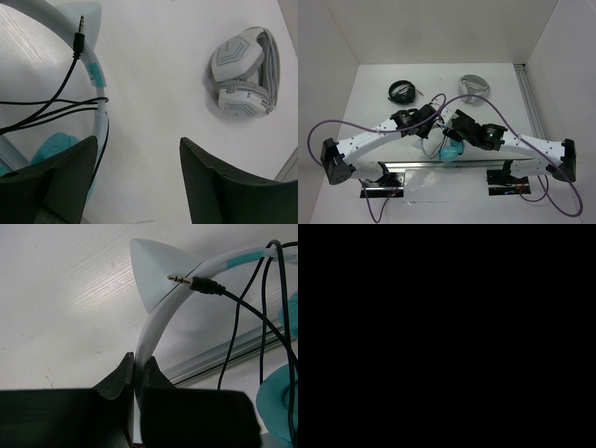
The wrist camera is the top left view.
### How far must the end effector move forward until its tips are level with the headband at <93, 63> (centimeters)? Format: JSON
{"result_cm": 6.2}

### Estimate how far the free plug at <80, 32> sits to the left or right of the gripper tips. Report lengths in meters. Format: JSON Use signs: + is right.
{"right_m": -0.048}

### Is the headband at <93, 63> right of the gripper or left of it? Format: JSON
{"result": "left"}

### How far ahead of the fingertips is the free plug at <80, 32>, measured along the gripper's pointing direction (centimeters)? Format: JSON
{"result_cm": 7.0}

